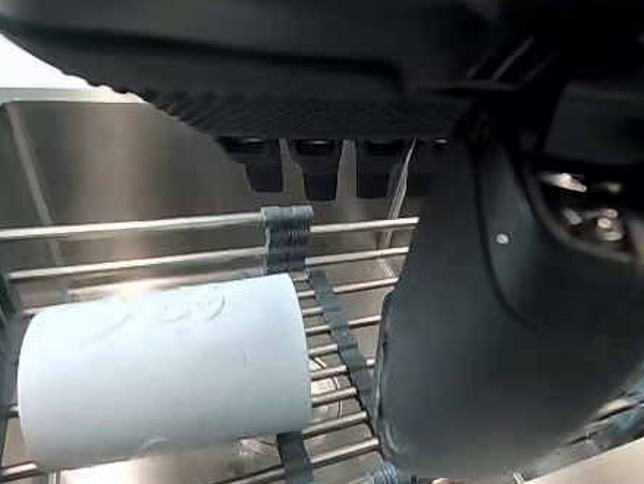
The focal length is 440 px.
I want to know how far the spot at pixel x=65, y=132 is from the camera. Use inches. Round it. 14
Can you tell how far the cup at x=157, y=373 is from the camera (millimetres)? 189
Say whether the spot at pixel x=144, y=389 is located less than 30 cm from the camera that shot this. yes
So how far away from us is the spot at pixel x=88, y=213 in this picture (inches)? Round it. 15
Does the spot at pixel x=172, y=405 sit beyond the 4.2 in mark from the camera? yes
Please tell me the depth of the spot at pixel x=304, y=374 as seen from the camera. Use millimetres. 199
